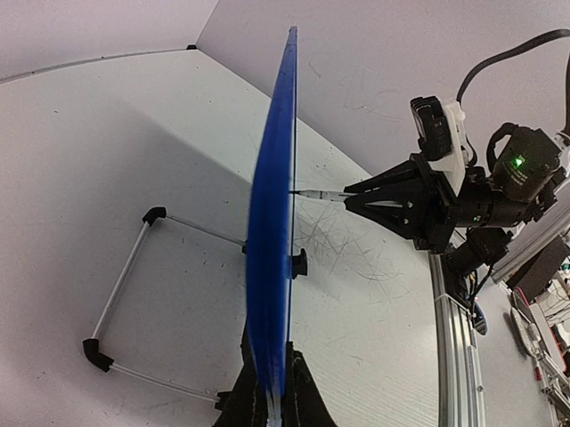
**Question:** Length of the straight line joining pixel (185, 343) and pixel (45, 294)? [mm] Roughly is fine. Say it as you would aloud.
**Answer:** one hundred thirteen millimetres

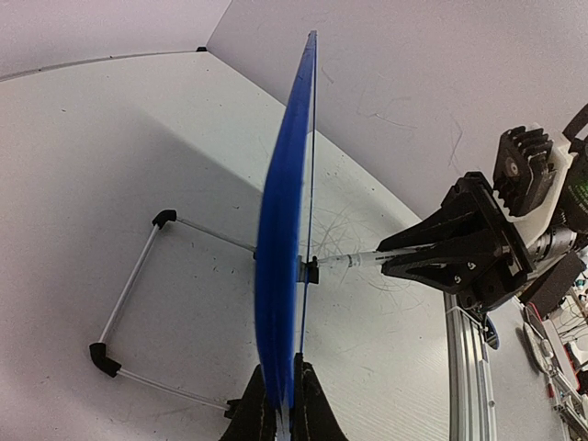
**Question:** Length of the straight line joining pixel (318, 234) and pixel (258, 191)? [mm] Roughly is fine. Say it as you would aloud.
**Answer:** ninety-six millimetres

